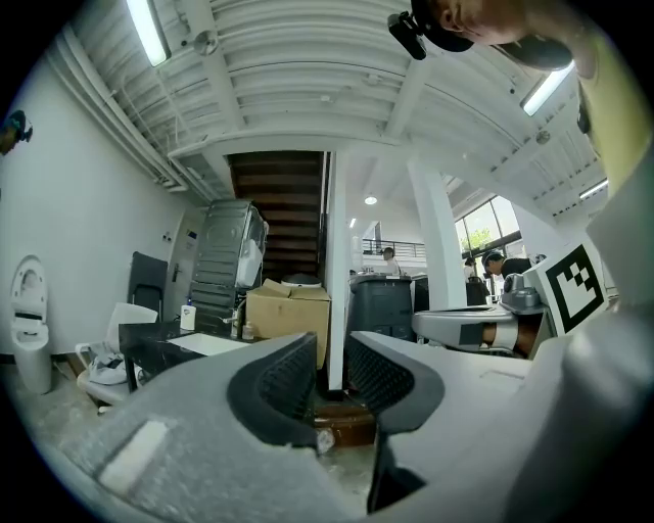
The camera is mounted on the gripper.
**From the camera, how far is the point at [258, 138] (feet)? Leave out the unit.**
4.1

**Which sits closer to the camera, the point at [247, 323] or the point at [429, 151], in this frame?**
point at [247, 323]

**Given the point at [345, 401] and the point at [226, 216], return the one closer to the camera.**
point at [345, 401]

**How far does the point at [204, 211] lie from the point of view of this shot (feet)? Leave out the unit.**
8.3

